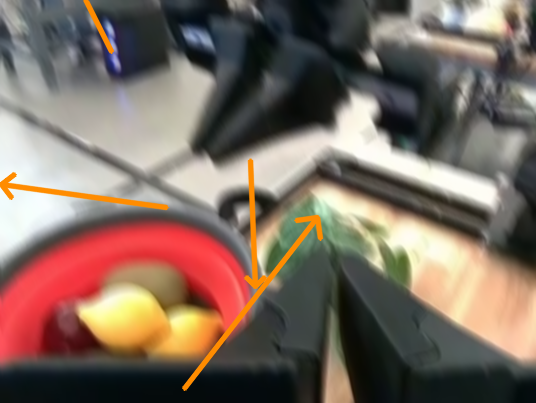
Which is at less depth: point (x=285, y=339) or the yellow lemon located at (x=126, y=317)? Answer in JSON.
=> {"estimate": "point (x=285, y=339)"}
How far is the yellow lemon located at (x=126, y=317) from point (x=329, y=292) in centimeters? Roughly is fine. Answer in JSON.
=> {"estimate_cm": 25}
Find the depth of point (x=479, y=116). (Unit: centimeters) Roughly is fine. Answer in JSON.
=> {"estimate_cm": 247}
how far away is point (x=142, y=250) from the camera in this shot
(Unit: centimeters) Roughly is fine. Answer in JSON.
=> {"estimate_cm": 38}
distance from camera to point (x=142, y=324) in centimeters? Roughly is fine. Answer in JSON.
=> {"estimate_cm": 30}
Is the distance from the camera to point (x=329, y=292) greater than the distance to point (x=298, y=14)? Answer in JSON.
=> {"estimate": false}
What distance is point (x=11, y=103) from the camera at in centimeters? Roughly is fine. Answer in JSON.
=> {"estimate_cm": 304}
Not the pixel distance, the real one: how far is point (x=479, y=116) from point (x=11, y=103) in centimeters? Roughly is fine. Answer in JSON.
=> {"estimate_cm": 305}
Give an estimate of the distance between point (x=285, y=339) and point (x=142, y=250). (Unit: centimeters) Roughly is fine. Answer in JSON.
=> {"estimate_cm": 34}
